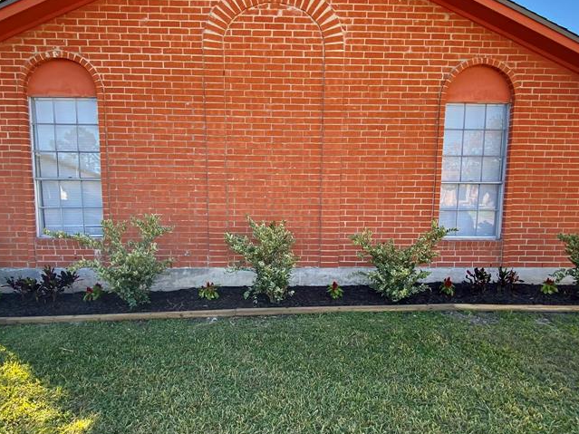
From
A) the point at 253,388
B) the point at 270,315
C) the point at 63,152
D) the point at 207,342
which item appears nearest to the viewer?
the point at 253,388

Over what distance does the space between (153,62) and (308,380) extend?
503 centimetres

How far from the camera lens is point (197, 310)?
5283 mm

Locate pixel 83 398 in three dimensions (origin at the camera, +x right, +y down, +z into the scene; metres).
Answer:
(-1.75, 1.55, 3.21)

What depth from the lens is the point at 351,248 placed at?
249 inches

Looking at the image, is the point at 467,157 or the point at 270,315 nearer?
the point at 270,315

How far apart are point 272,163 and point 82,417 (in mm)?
4202

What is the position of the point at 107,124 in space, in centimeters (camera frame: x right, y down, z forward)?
(-274, -136, 597)

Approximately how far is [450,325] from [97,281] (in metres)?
5.13

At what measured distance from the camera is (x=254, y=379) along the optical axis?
355 cm

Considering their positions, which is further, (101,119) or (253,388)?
(101,119)

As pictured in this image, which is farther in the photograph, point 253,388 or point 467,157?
point 467,157

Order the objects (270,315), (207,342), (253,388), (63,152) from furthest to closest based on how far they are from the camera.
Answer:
(63,152), (270,315), (207,342), (253,388)

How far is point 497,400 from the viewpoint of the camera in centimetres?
325

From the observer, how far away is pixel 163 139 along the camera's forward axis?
6021 mm

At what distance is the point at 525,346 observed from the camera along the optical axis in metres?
4.33

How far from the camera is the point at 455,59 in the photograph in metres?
6.30

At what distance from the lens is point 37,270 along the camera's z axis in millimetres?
6009

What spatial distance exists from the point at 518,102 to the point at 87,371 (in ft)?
22.9

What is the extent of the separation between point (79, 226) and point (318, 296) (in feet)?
13.0

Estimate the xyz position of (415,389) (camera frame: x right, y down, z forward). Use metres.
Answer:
(1.11, 1.53, 3.41)

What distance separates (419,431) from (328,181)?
402 centimetres

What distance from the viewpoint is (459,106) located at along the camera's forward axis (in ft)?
21.3
